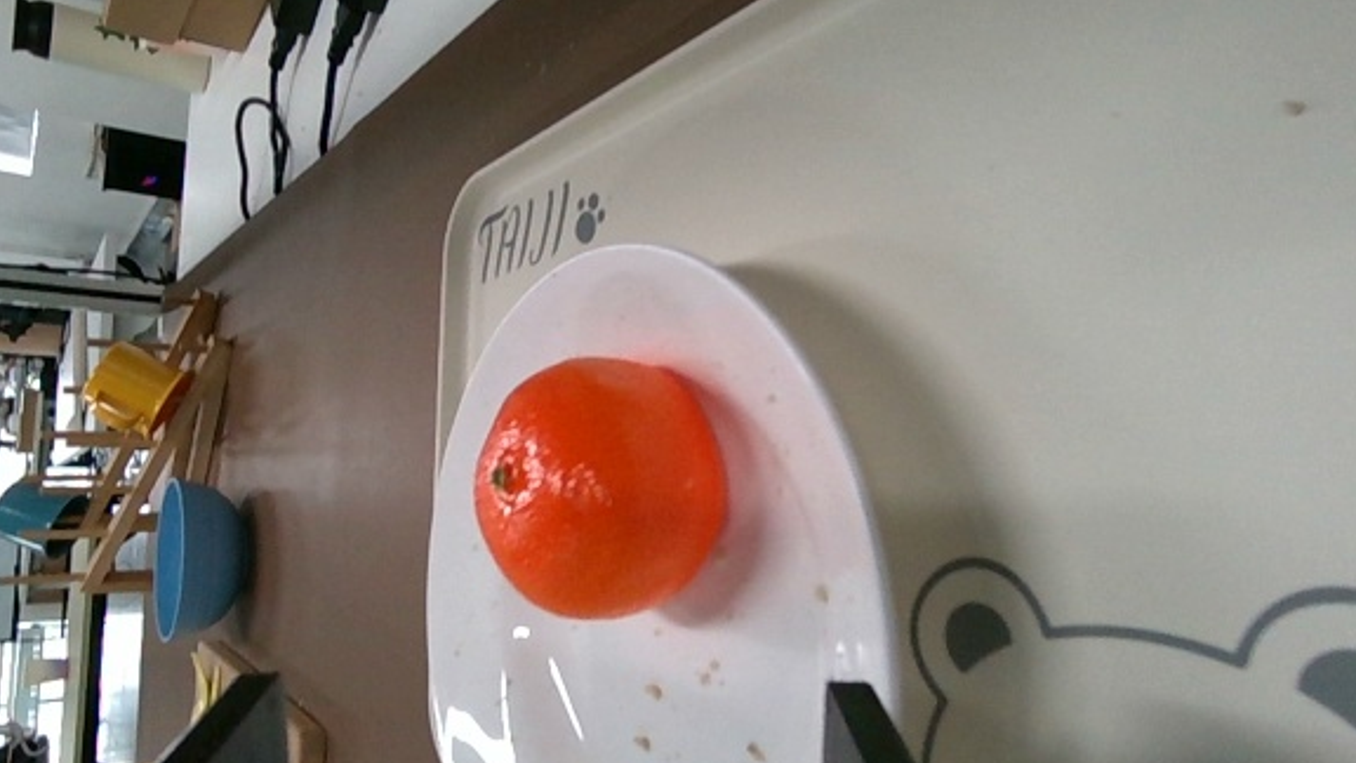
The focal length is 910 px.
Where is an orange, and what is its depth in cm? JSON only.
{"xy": [599, 469], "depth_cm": 23.5}
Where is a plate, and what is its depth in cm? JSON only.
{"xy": [629, 759], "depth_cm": 29.7}
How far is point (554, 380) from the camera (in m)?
0.26
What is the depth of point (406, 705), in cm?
45.8
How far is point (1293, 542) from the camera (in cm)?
15.3
